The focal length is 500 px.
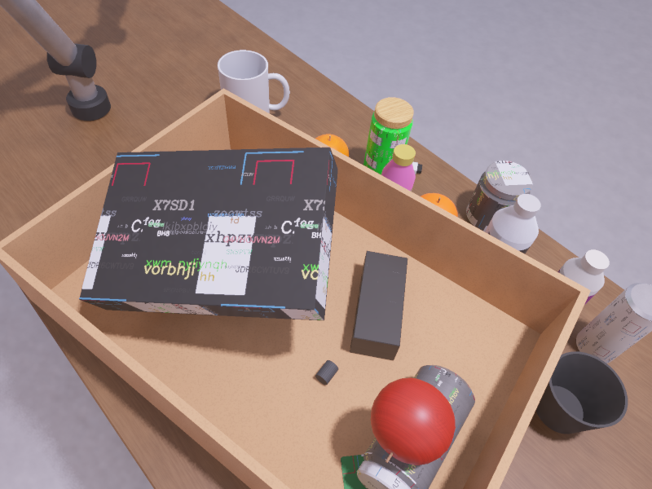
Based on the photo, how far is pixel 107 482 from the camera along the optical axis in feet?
3.997

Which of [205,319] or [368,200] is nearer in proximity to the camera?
[205,319]

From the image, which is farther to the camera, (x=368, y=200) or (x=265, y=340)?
(x=368, y=200)

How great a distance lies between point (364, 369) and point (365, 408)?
5.1cm

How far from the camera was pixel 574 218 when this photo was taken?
6.011 ft

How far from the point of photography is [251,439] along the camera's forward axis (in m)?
0.589

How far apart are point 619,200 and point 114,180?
1.894m

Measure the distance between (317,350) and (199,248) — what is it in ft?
0.707

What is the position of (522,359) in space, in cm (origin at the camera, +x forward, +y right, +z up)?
(67.3, 26.6, -15.6)

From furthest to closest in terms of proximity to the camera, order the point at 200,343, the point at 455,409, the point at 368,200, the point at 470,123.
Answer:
1. the point at 470,123
2. the point at 368,200
3. the point at 200,343
4. the point at 455,409

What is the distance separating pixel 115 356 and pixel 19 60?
30.39 inches

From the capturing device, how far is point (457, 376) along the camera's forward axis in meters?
0.574

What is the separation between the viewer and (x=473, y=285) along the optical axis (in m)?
0.718

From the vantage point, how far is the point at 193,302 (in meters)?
0.536

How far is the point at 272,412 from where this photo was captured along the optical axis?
23.99 inches

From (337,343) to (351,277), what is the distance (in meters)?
0.108

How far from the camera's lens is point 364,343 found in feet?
2.076

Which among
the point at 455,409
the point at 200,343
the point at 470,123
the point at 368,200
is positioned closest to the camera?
the point at 455,409

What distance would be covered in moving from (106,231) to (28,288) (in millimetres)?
124

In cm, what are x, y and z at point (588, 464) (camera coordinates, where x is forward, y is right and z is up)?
(60.1, 31.8, -26.6)

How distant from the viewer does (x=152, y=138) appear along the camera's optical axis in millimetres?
709

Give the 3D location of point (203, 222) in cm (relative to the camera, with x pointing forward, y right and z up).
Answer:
(56.8, -14.0, 2.6)
